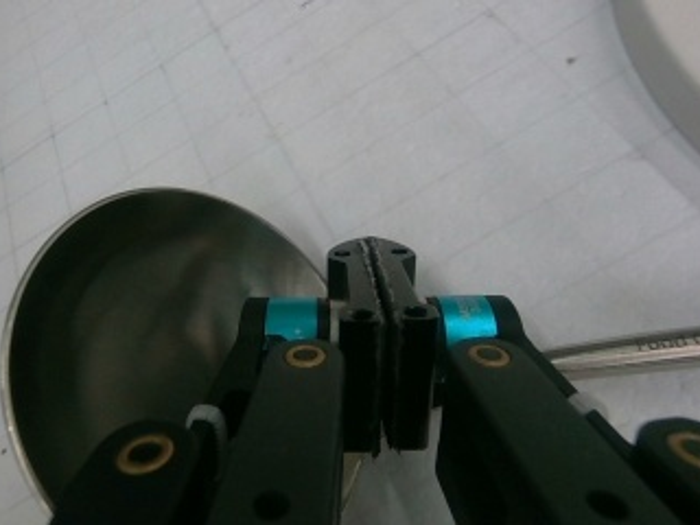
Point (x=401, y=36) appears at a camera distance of 0.143 m.
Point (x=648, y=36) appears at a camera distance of 0.115 m.
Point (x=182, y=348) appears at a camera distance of 0.104 m.
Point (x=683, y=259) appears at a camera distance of 0.102 m.
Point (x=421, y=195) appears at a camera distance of 0.122 m.
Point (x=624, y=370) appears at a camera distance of 0.097 m.
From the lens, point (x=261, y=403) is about 0.056 m away.
